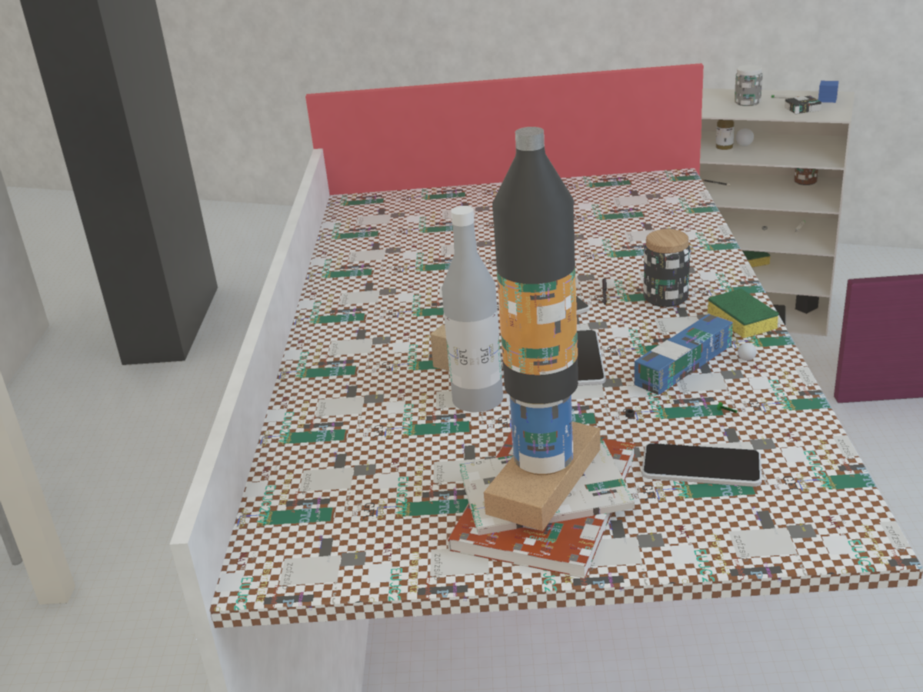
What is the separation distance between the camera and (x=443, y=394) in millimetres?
1559

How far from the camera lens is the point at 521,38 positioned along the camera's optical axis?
13.392ft

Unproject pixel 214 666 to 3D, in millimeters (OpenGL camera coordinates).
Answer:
(-292, -379, -1225)

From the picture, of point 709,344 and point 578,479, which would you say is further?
point 709,344

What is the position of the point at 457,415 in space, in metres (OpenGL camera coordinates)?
(-0.006, -0.101, -1.506)

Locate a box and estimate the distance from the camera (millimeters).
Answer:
[682, 354], 1523 millimeters

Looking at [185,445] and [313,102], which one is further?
[185,445]

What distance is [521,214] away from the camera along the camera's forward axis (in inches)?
42.64

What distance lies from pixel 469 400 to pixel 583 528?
326 millimetres

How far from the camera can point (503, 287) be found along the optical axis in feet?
3.757

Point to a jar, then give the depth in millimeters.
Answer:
(666, 267), 1698 millimeters

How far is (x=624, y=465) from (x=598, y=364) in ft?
0.902

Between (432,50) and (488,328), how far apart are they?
9.938ft

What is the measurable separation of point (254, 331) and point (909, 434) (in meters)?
2.131

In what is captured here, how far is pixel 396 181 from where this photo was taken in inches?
90.52

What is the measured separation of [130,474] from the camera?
121.00 inches

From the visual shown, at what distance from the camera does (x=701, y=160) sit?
3311 millimetres

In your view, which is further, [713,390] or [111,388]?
[111,388]

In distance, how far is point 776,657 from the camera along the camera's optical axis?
2278 mm
